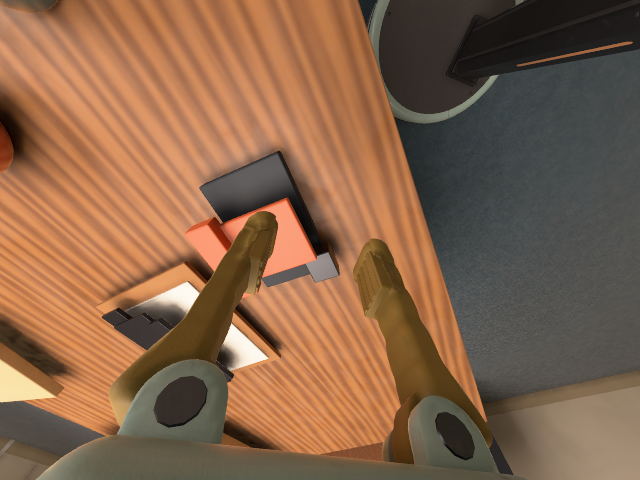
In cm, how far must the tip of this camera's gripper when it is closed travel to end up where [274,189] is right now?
14.0

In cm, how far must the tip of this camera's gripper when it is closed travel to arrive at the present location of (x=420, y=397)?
8.6

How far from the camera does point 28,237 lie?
30.2 centimetres

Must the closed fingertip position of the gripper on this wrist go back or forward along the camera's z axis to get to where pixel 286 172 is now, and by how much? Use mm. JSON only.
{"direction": "forward", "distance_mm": 107}

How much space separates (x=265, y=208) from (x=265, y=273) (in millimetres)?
84

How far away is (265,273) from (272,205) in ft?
0.29

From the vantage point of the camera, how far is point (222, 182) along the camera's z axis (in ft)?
0.81

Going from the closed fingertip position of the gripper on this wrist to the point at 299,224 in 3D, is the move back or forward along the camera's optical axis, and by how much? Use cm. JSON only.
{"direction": "forward", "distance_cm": 10.3}

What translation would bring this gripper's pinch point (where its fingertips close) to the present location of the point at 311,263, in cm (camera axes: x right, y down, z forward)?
(-0.9, 2.4, 14.1)

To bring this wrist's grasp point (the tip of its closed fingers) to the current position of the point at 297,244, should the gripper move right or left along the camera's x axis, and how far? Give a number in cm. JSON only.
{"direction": "left", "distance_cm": 2.4}

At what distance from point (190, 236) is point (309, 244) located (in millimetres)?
122

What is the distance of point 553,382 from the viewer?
1924 mm

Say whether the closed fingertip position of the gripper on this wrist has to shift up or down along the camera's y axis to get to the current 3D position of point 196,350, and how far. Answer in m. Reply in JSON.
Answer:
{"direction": "down", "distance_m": 0.024}

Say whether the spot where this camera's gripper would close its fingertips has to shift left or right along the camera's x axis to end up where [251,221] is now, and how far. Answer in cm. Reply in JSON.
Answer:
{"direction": "left", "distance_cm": 3.4}

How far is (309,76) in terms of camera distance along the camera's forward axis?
213 millimetres

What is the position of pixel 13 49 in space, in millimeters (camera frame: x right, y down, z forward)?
(-275, -171, 203)

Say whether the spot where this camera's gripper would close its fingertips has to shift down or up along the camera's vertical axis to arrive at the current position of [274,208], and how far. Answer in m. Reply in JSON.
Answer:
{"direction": "up", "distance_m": 0.037}

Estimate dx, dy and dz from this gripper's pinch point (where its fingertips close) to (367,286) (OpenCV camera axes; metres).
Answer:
(0.026, 0.019, -0.018)

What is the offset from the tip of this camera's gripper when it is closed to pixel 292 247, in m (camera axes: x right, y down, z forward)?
(-0.029, 0.004, 0.117)

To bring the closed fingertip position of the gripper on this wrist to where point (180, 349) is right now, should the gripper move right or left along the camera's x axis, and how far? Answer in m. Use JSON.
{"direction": "left", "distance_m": 0.034}
